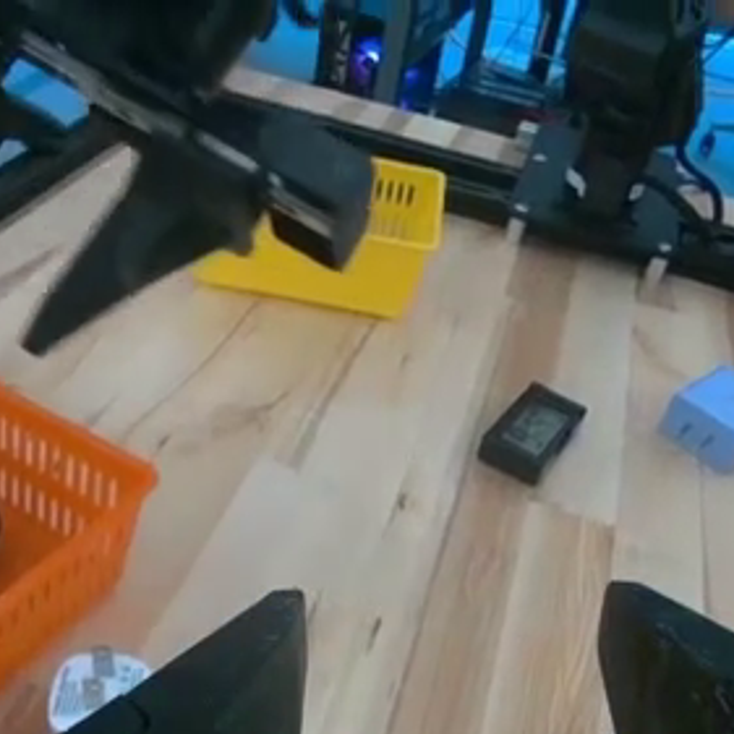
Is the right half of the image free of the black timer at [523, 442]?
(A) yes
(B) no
(B) no
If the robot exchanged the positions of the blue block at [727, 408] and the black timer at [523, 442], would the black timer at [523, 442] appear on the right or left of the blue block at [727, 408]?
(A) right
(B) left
(A) right
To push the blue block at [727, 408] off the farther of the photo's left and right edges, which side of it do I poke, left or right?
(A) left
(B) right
(B) right
